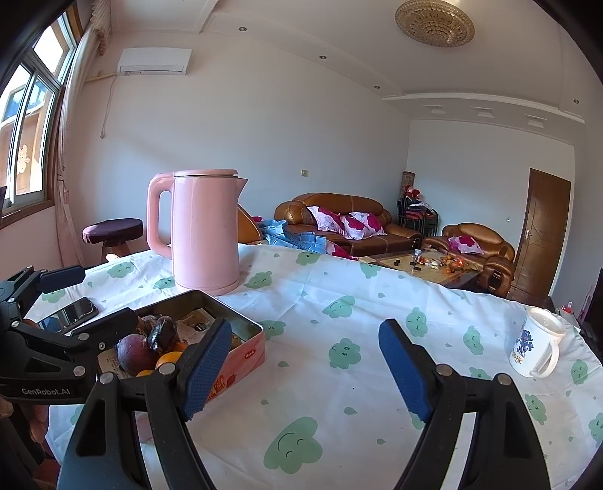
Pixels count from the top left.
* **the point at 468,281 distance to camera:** 1.62 meters
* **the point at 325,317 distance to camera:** 0.38 meters
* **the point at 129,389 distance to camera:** 0.06 meters
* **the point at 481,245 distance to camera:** 2.73 meters
